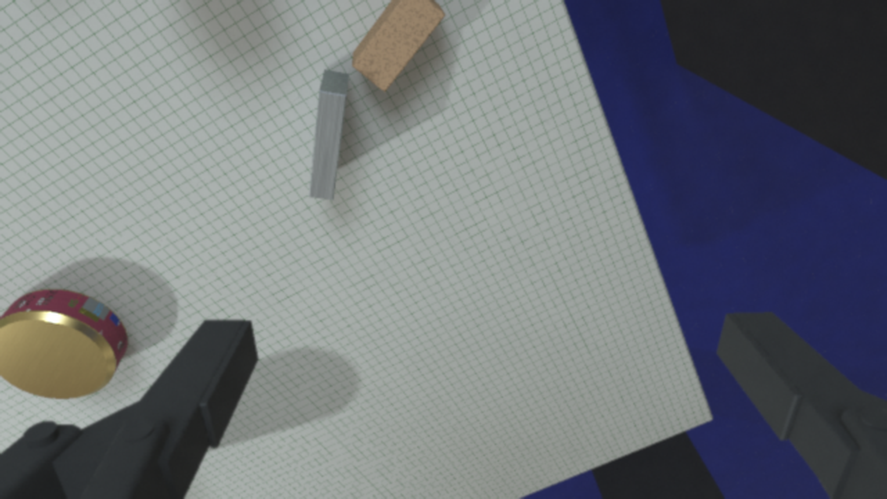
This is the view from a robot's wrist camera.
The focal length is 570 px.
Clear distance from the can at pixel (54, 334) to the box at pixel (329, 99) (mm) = 195
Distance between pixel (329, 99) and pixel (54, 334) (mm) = 266
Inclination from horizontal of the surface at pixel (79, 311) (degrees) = 90
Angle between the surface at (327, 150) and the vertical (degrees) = 90
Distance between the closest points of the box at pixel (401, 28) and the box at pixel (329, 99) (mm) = 13
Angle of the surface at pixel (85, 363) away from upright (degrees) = 90
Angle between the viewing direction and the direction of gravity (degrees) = 33
